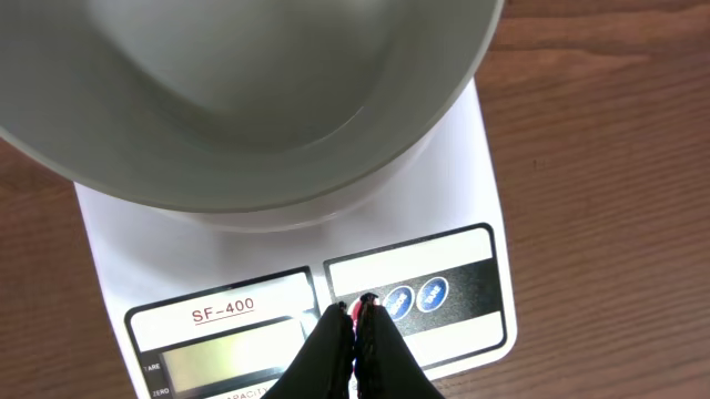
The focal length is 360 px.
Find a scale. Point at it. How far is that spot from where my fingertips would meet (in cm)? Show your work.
Where the fingertips would meet: pixel (354, 327), depth ≈ 9.5 cm
Scale: pixel (220, 293), depth ≈ 13.1 cm
Forward = object depth - fingertip depth = 13.1 - 9.5 = 3.6 cm
Right of the fingertips ≈ -4.9 cm
Down from the fingertips ≈ 0.0 cm
Total distance = √(forward² + right² + down²) = √(3.6² + (-4.9)² + 0.0²) = 6.1 cm
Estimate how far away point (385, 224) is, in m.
0.137
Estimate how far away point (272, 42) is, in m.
0.120
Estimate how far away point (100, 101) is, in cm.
9.2
